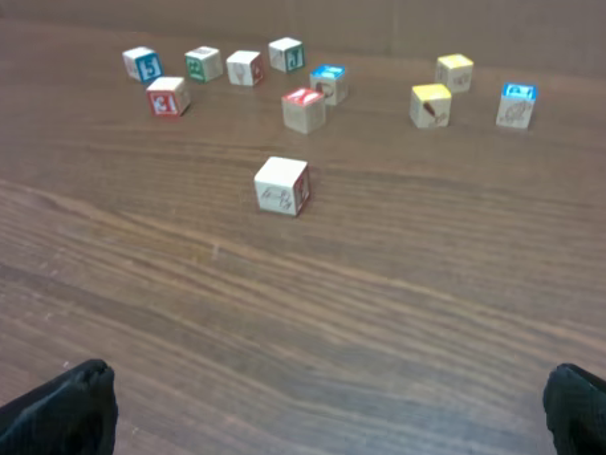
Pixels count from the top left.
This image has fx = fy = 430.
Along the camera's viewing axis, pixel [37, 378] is 240 millimeters out.
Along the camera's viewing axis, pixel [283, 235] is 309 millimeters out.
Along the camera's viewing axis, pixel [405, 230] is 301 millimeters out.
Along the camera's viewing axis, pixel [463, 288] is 256 millimeters out.
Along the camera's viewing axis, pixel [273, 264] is 288 millimeters out.
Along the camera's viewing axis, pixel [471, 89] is 464 millimeters out.
